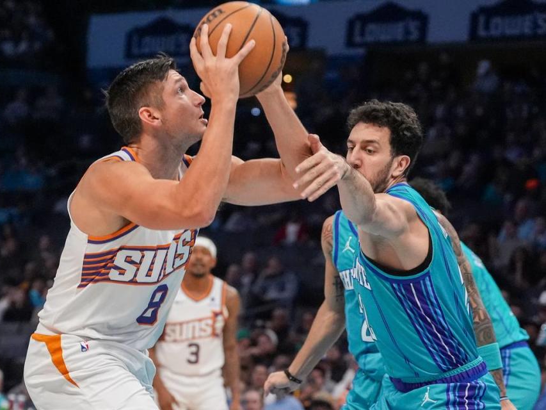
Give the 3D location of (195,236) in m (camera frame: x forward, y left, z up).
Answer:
(3.74, 0.34, -0.14)

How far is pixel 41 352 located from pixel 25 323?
33.0 feet

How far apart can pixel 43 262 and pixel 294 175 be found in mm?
11826

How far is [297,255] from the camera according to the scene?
12.8 m

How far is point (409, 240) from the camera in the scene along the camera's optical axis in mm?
3477

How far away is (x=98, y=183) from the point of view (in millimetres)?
3354

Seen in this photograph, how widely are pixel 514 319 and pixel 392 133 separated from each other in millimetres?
1883

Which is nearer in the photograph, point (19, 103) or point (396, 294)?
point (396, 294)

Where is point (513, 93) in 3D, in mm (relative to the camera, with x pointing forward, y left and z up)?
(13785, -3880, 1801)

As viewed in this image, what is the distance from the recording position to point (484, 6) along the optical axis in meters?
15.3

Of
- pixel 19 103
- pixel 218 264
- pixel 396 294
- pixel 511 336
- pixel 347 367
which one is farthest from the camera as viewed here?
pixel 19 103

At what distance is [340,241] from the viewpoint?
464 cm

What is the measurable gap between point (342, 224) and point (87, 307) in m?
1.66

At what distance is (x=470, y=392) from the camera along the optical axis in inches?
144

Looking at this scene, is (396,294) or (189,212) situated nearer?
(189,212)

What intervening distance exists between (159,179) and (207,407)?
413 cm

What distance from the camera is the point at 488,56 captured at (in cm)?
1830

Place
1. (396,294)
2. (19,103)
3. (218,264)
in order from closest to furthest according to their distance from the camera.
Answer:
(396,294) < (218,264) < (19,103)

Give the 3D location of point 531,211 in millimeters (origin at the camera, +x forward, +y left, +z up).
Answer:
(11585, -3505, -91)

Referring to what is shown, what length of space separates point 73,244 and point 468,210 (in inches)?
386

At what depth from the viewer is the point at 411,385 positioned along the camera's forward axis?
3791 millimetres

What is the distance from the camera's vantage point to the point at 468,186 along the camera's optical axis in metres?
13.0
